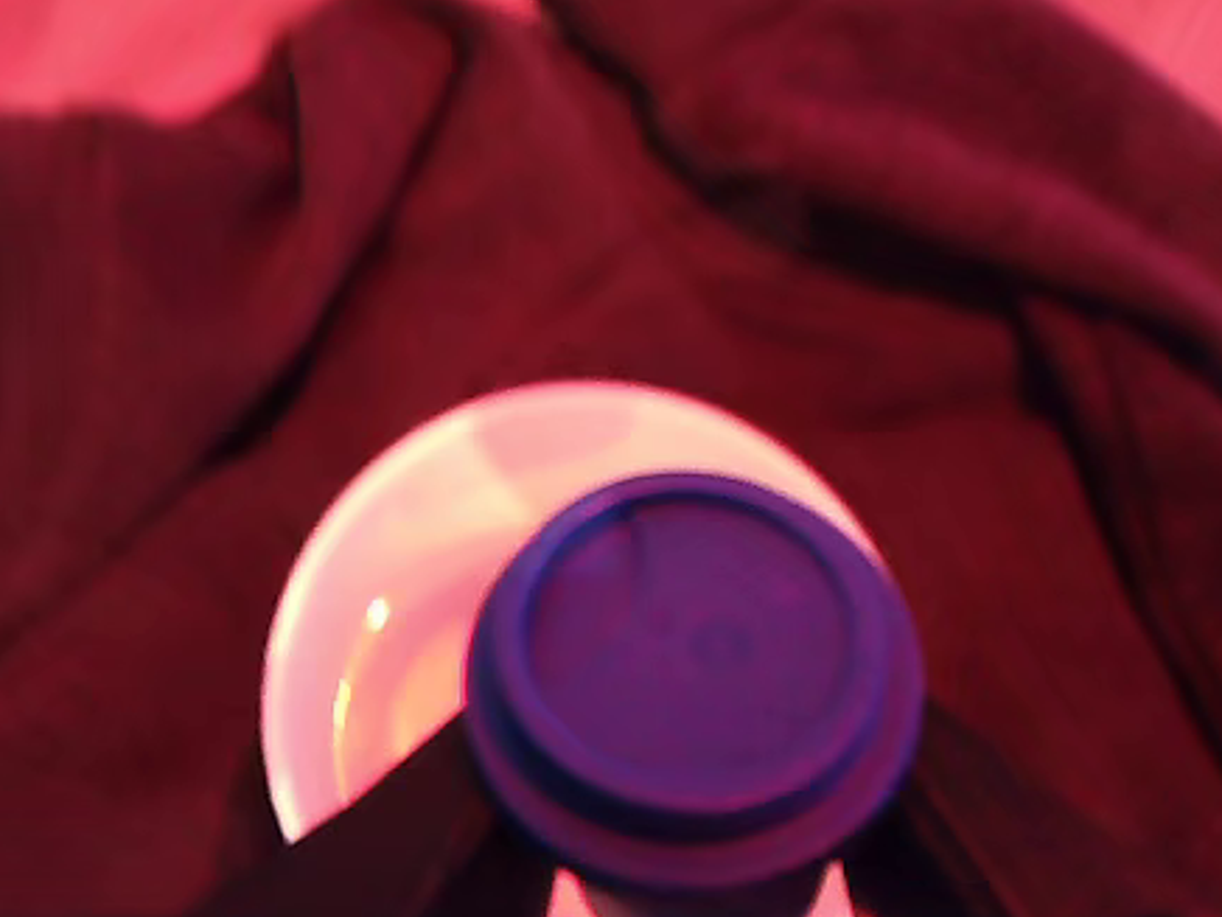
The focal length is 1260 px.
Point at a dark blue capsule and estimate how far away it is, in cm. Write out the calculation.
Pixel: (693, 671)
Edge pixels: (513, 561), (855, 835)
Apparent size = sqrt((855 - 513)^2 + (835 - 561)^2) = 438 px
Physical size ≈ 3.1 cm
Depth = focal length * physical size / apparent size = 1260 * 3.1 / 438 = 8.9 cm
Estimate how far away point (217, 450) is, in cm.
23.6
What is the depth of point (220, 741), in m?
0.218
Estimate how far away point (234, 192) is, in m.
0.237
